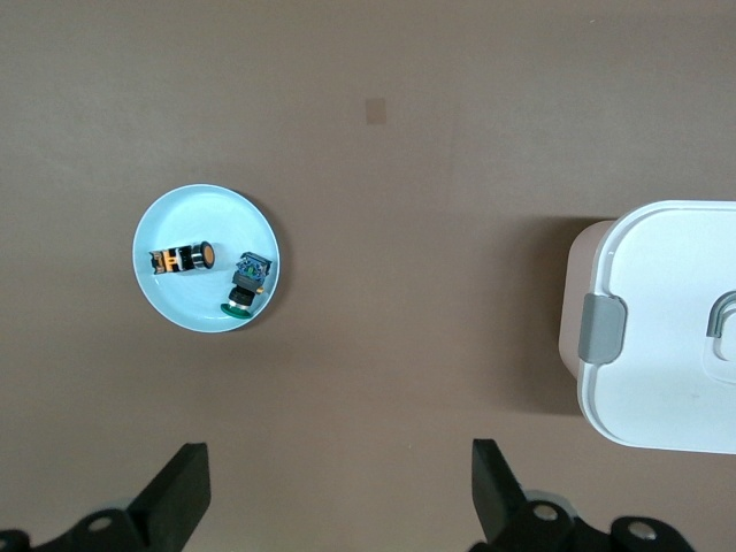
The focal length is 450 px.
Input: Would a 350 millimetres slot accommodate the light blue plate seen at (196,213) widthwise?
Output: yes
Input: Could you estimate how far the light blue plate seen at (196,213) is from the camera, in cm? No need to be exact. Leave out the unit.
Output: 56
